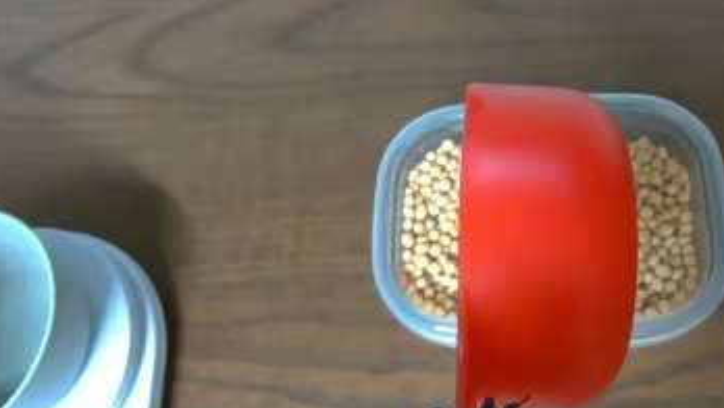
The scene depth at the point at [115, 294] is 38 cm.
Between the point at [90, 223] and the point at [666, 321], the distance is 35 cm.
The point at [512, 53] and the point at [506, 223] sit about 35 cm from each other.
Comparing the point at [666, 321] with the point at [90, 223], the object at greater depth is the point at [90, 223].
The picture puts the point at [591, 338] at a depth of 10 cm.
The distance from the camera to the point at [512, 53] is 42 cm.
